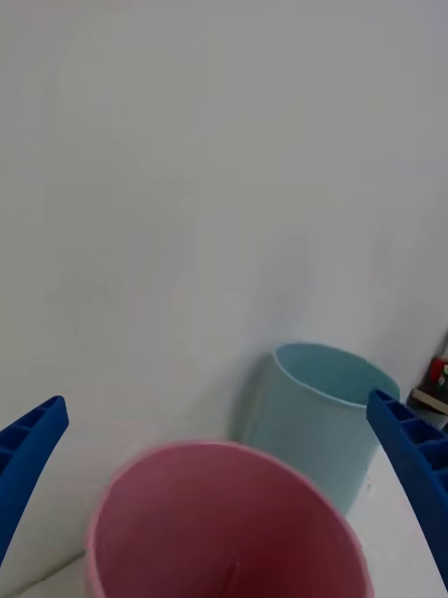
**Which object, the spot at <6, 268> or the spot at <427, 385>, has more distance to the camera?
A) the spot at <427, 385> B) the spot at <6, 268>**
A

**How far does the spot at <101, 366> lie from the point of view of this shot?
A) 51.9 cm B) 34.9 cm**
B

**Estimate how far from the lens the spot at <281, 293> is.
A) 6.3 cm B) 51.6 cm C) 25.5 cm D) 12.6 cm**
B

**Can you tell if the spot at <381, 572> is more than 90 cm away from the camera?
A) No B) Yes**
A

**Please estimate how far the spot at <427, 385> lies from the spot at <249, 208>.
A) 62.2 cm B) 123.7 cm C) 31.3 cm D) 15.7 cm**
B

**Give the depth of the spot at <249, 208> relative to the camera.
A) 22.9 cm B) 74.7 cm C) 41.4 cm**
C

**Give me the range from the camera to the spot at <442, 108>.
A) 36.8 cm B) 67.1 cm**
B

